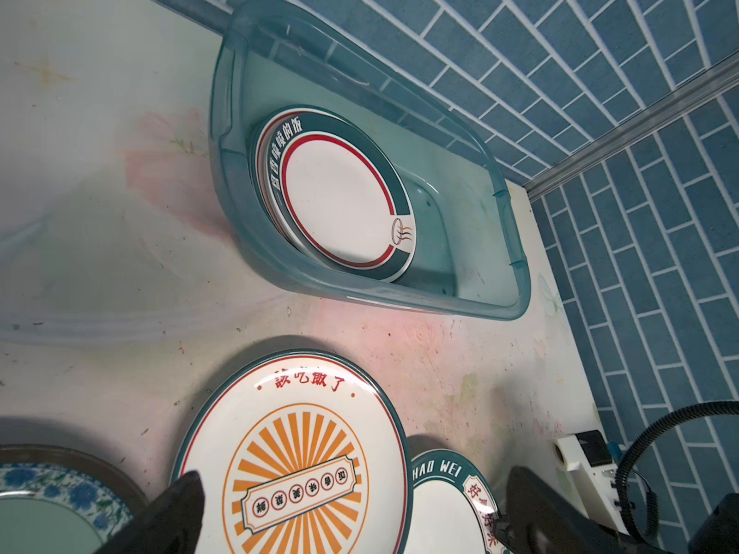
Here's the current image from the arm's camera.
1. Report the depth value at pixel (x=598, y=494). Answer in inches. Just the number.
12.4
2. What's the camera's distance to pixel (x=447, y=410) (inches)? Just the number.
13.9
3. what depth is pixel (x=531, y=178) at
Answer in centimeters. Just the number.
77.1
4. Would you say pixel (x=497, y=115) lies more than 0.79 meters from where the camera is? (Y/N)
N
